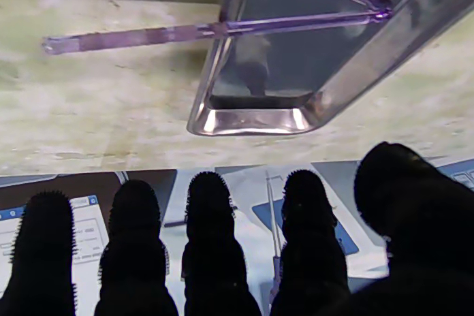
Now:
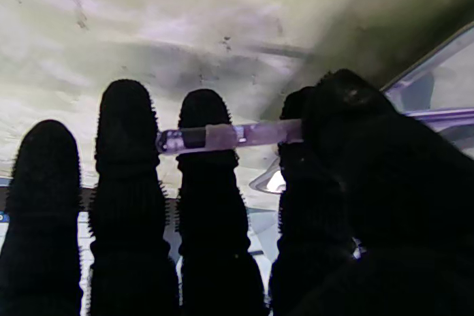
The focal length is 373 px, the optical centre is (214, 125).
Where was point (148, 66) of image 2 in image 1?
[62, 33]
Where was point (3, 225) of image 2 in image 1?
out of view
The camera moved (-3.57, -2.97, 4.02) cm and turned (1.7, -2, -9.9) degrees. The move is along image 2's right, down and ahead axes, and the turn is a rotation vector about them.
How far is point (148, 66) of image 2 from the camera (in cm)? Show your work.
Match in image 1: (62, 33)
Lens distortion: small
Without the rotation = (62, 33) rotated by (-1.7, 2, 9.9) degrees = (95, 23)
Shift in x = 95 - 148 = -53 px
Pixels from centre = 95 - 214 = -119 px
Depth = (focal length · move right - pixels from centre · move ahead) / shift = (373 · (-3.57) - (-119) · 4.02) / (-53) = (-1331.61 - (-478.38)) / (-53) = -853.23 / (-53) = 16.1 cm
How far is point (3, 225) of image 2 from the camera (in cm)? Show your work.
Match in image 1: out of view, so can't triangulate
Depth ≈ 46.4 cm
